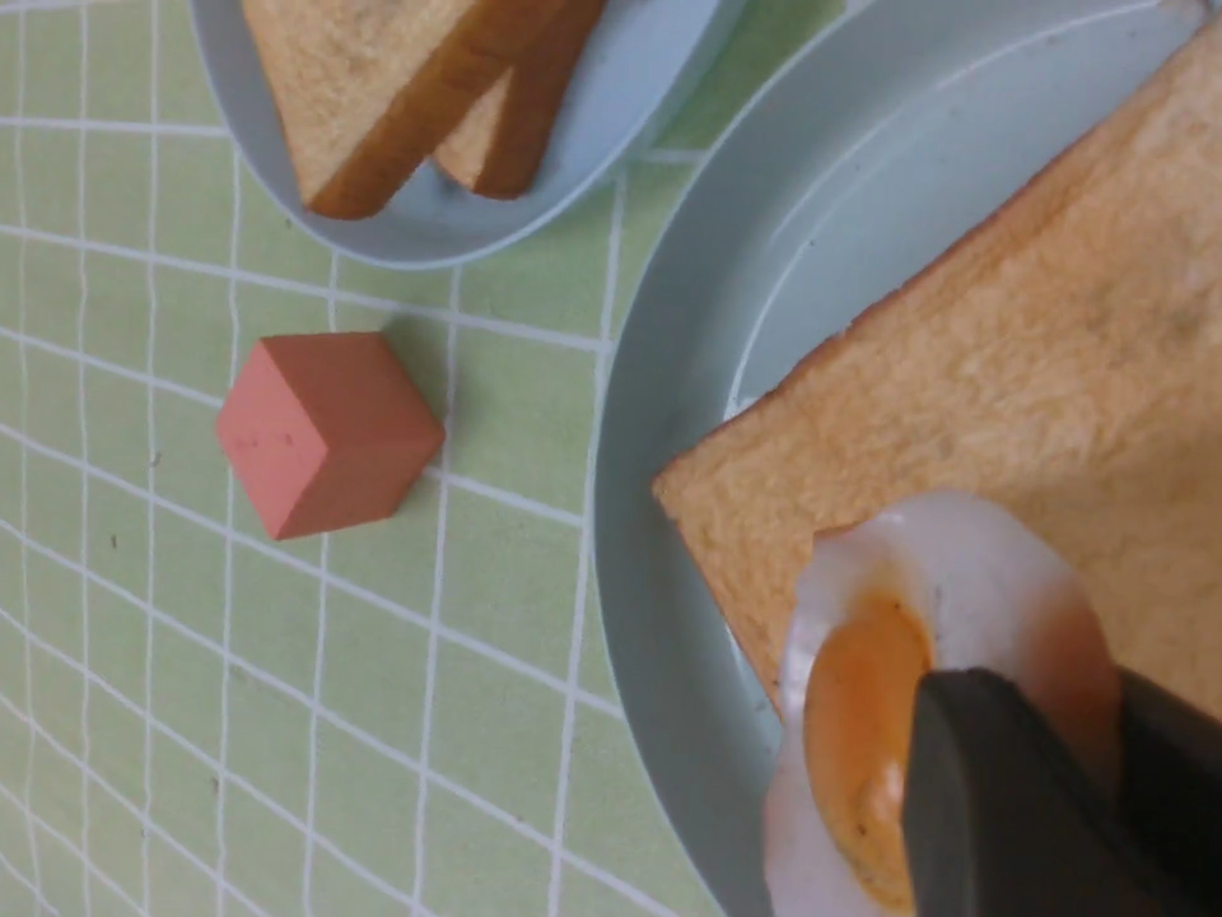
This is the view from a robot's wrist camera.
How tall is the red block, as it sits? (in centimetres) The red block stands 3.6 centimetres high.
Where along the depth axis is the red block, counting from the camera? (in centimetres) Looking through the camera, the red block is about 25.9 centimetres away.
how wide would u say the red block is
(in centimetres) A gripper closing on the red block needs an opening of about 4.8 centimetres.
